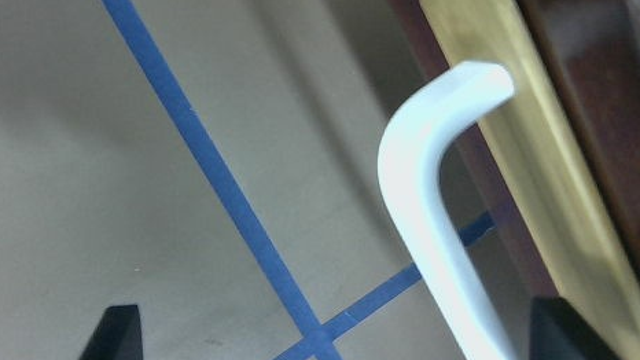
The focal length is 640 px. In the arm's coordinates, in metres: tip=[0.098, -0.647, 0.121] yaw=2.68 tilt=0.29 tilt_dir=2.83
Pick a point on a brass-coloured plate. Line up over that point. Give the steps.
Brass-coloured plate: pixel (477, 22)
Spot straight below the gripper: (231, 202)
Gap right in the image ~ 0.027 m
Gap up in the image ~ 0.073 m
Image right, in the arm's axes = (cos(yaw), sin(yaw)) = (cos(2.68), sin(2.68)) = (-0.895, 0.445)
Image up, in the arm's axes = (-sin(yaw), cos(yaw)) = (-0.445, -0.895)
Move = gap right * image right + gap up * image up = 0.027 * (-0.895, 0.445) + 0.073 * (-0.445, -0.895) = (-0.057, -0.053) m
New position = tip + move = (0.098, -0.647) + (-0.057, -0.053) = (0.041, -0.700) m
Length of the move = sqrt((-0.057)**2 + (-0.053)**2) = 0.078 m
Already lined up (within 0.02 m)? 0.078 >= 0.02, so no
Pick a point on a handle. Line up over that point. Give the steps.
Handle: pixel (447, 106)
Spot straight below the gripper: (231, 202)
Gap right in the image ~ 0.022 m
Gap up in the image ~ 0.055 m
Image right, in the arm's axes = (cos(yaw), sin(yaw)) = (cos(2.68), sin(2.68)) = (-0.895, 0.445)
Image up, in the arm's axes = (-sin(yaw), cos(yaw)) = (-0.445, -0.895)
Move = gap right * image right + gap up * image up = 0.022 * (-0.895, 0.445) + 0.055 * (-0.445, -0.895) = (-0.044, -0.039) m
New position = tip + move = (0.098, -0.647) + (-0.044, -0.039) = (0.054, -0.686) m
Length of the move = sqrt((-0.044)**2 + (-0.039)**2) = 0.059 m
Already lined up (within 0.02 m)? 0.059 >= 0.02, so no
